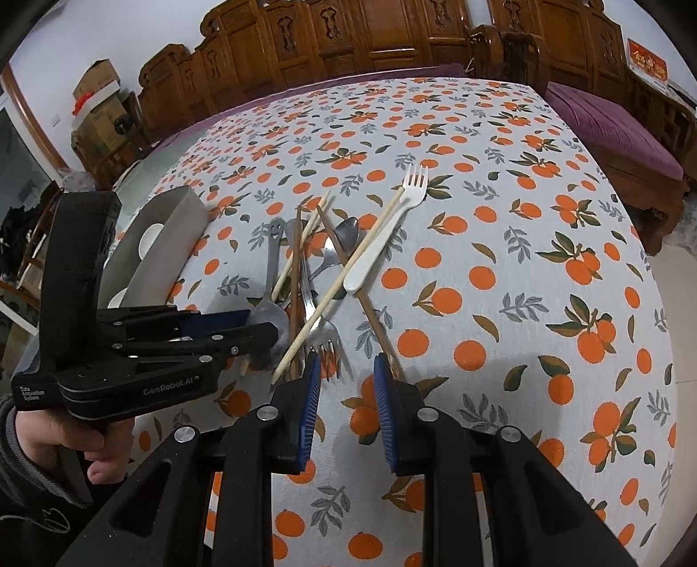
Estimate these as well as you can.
Guess how far the orange-print tablecloth near (504, 260) is from the lens.
A: 190 millimetres
B: 403 millimetres
C: 277 millimetres
A: 190 millimetres
Which is farther away in this picture, the point at (139, 271) or the point at (374, 452)?
A: the point at (374, 452)
B: the point at (139, 271)
B: the point at (139, 271)
Which one is farther, camera-wise: the point at (212, 80) or the point at (475, 238)?
A: the point at (212, 80)
B: the point at (475, 238)
A: the point at (212, 80)
which is deeper the point at (264, 322) or the point at (354, 178)
A: the point at (354, 178)
B: the point at (264, 322)
A: the point at (354, 178)
How far from the camera would you say the point at (445, 451) is?
A: 308 millimetres
B: 60 millimetres
C: 104 millimetres
D: 179 millimetres
B: 60 millimetres
